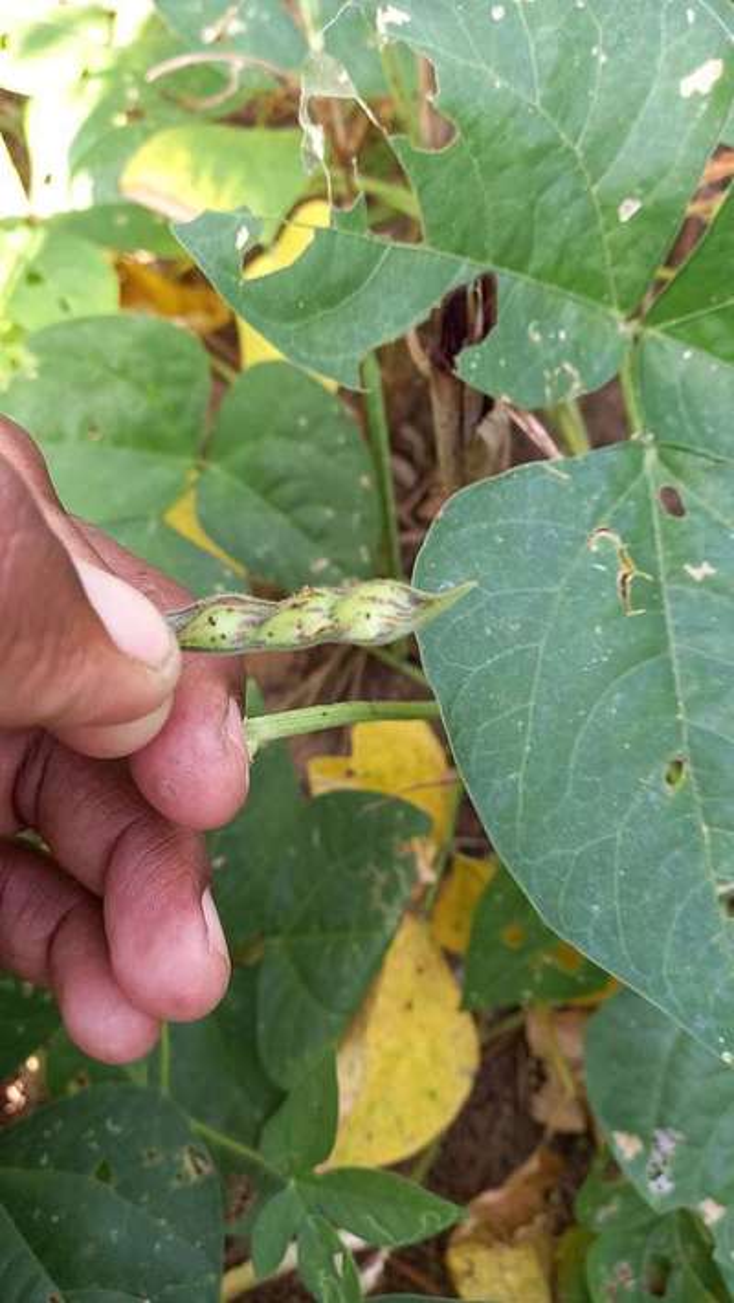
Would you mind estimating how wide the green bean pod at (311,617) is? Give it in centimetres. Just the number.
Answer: 0.9
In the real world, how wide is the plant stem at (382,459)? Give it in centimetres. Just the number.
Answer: 0.3
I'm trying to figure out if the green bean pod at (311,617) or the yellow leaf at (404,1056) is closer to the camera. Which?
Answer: green bean pod
